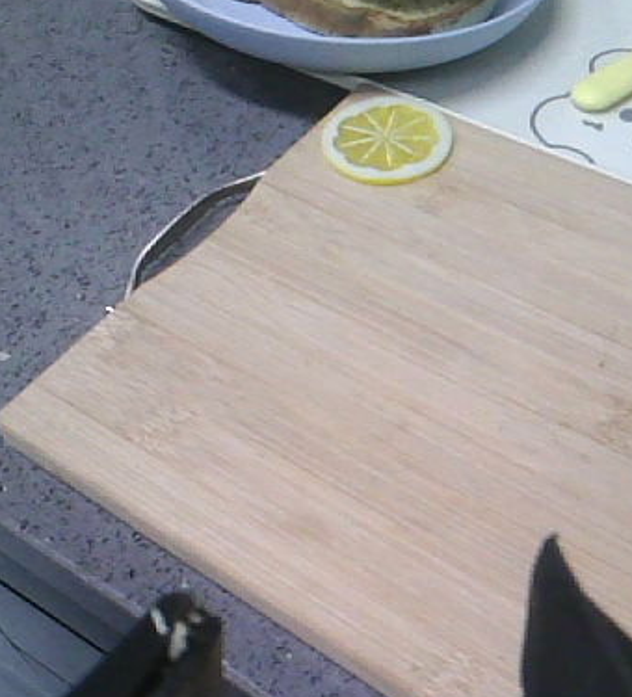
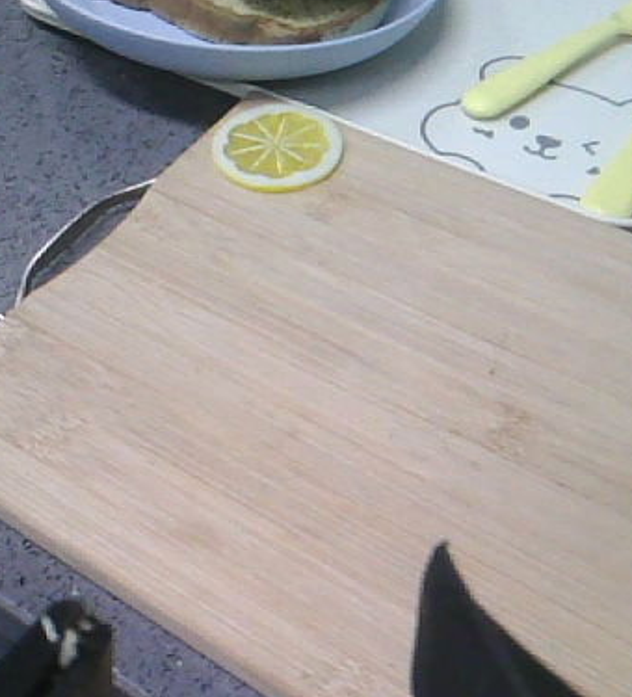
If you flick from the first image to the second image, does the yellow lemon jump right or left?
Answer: left
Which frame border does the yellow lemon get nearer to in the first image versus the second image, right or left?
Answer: right
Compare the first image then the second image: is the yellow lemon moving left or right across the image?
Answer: left
